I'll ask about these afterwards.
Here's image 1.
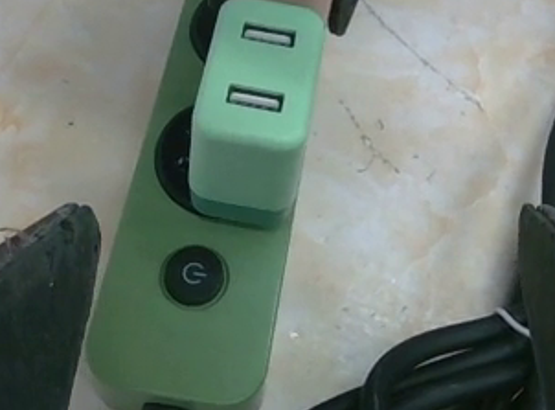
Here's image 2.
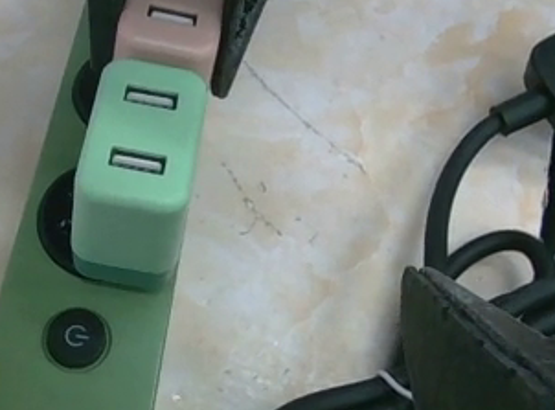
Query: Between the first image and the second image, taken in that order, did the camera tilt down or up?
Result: up
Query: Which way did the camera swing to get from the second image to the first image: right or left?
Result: left
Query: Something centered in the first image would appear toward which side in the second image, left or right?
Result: left
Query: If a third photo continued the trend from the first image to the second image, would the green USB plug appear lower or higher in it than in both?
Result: lower
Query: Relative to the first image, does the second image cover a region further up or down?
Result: up
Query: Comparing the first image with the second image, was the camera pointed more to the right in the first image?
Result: no
